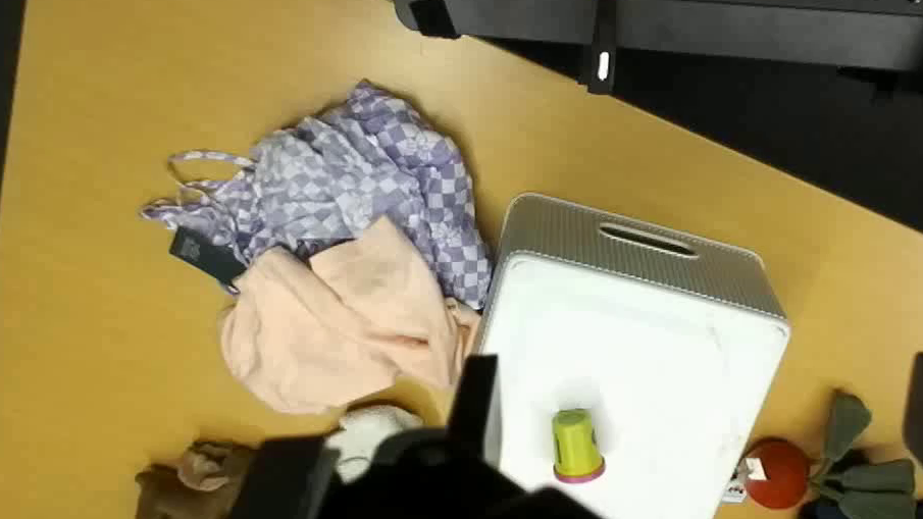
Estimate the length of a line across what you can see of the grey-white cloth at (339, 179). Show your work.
Real span ≈ 30.2 cm
Edge pixels: (191, 151), (473, 205)
Apparent span = sqrt((473 - 191)^2 + (205 - 151)^2) = 287 px
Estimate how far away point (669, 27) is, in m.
0.71
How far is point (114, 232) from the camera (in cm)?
80.9
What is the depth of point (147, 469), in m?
0.92
